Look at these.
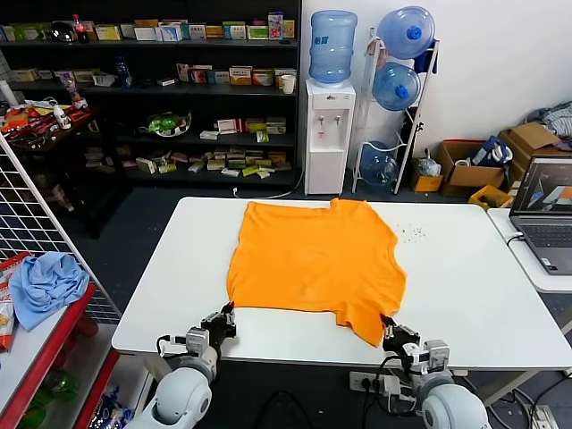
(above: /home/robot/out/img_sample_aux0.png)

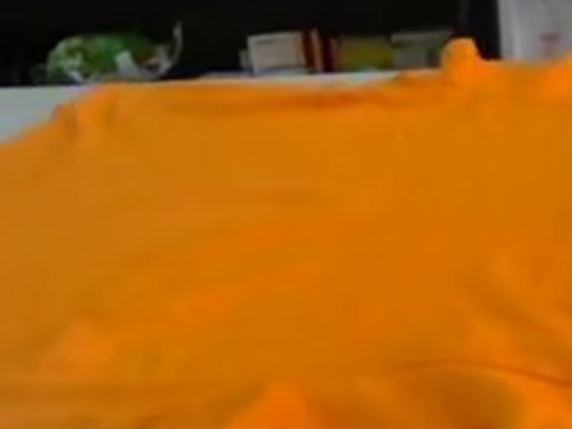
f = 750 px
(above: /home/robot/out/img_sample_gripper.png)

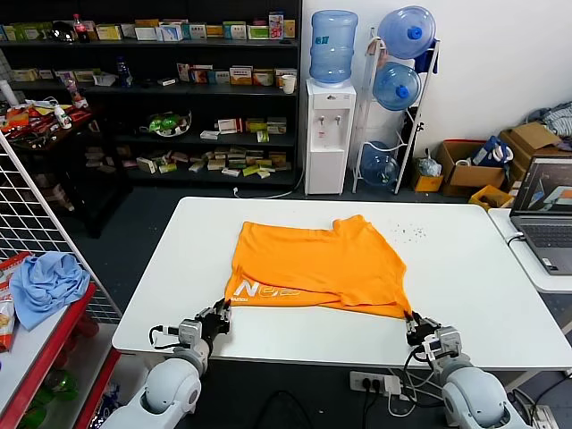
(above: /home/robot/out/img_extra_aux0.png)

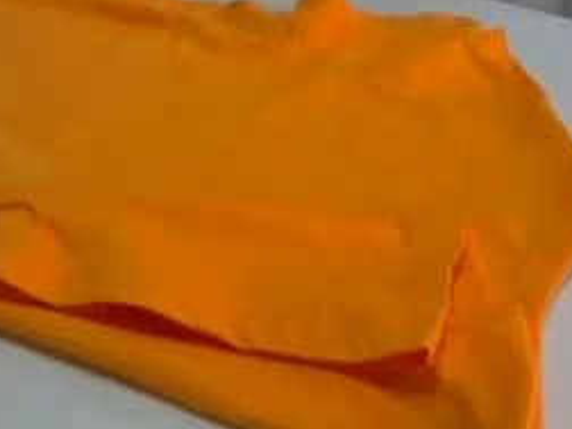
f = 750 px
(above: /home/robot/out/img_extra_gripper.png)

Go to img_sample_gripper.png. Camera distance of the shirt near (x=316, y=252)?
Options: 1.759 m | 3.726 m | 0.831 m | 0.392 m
0.392 m
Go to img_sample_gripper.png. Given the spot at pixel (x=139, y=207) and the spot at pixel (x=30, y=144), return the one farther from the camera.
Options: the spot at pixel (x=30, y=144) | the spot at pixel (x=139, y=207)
the spot at pixel (x=30, y=144)
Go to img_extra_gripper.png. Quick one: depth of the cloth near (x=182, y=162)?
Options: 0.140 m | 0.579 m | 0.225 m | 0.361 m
0.361 m
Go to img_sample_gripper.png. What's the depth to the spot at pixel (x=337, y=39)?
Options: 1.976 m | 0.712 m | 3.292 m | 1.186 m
1.976 m
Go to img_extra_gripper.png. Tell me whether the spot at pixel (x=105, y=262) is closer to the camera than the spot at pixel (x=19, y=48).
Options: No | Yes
Yes
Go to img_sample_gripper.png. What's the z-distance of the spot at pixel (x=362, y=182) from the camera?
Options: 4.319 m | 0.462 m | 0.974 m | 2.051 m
0.462 m
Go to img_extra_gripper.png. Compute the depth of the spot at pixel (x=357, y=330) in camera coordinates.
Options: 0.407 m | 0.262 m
0.262 m
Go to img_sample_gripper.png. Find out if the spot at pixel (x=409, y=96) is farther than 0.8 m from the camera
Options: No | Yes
No
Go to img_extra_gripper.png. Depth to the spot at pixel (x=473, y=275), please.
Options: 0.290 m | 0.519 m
0.290 m
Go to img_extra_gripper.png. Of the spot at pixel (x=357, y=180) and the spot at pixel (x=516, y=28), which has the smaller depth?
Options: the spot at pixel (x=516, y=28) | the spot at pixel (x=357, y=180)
the spot at pixel (x=357, y=180)
